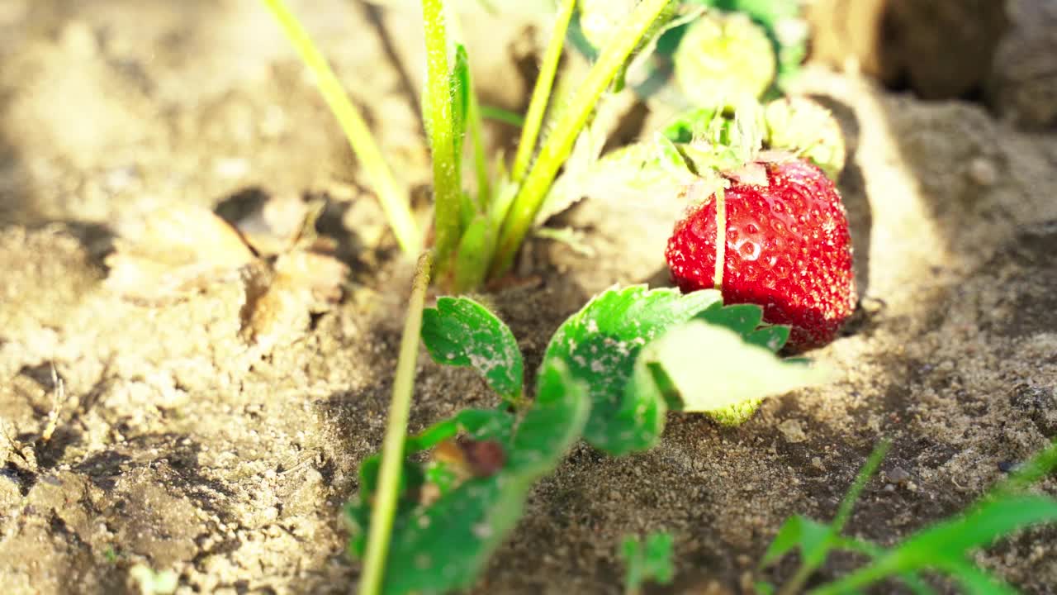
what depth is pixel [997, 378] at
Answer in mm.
194
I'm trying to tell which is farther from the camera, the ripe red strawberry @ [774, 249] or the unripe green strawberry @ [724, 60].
unripe green strawberry
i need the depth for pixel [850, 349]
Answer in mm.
205
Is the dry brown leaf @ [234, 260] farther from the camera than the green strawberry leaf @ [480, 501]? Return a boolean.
True
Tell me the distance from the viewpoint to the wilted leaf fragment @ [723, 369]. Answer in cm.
15.8
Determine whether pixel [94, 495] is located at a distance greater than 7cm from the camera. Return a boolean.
True
